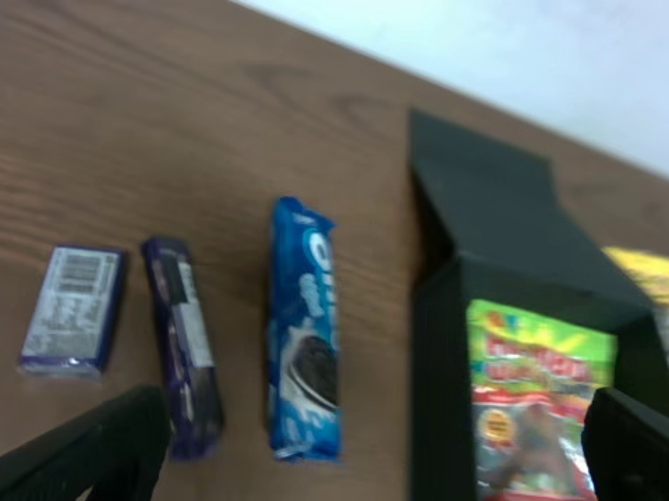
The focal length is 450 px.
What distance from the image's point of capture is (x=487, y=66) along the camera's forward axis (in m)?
0.54

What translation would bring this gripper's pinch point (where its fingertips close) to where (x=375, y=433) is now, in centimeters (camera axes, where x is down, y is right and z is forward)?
(9.5, 2.2, 22.2)

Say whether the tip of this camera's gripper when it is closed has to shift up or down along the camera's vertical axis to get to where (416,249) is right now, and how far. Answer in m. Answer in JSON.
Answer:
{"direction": "up", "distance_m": 0.035}

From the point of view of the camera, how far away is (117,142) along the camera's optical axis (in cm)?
36.3

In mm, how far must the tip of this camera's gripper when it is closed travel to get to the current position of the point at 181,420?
201

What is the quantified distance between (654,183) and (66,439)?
0.76m

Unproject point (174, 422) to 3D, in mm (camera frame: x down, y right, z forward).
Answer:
(98, -90, 264)

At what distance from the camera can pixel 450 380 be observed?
290 mm

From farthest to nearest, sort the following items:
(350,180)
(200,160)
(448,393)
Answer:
(350,180) → (200,160) → (448,393)

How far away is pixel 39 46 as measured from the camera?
1.258 ft

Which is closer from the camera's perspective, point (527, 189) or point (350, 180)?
point (350, 180)

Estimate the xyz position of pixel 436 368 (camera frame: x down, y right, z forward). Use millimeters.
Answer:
(82, 72, 311)

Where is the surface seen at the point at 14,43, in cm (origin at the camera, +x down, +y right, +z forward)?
(-16.3, -25.1, 37.7)

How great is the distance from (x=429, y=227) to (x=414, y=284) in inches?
2.68

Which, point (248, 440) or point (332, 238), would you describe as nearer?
point (248, 440)

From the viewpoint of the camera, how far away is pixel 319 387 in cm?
27.7

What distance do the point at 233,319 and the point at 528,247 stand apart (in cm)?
24.4

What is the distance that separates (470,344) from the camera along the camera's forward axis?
0.28 metres

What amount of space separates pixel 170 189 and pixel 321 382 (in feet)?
0.62

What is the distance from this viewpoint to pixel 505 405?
337 millimetres

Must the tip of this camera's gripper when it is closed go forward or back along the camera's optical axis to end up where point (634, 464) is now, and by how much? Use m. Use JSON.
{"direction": "back", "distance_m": 0.021}

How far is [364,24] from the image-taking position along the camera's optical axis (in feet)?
1.68

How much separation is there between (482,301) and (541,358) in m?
0.07

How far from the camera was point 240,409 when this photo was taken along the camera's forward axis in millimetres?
297

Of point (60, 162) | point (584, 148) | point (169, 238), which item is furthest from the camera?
point (584, 148)

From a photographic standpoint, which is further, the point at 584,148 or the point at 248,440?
the point at 584,148

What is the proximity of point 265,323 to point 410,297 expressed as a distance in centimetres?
12.6
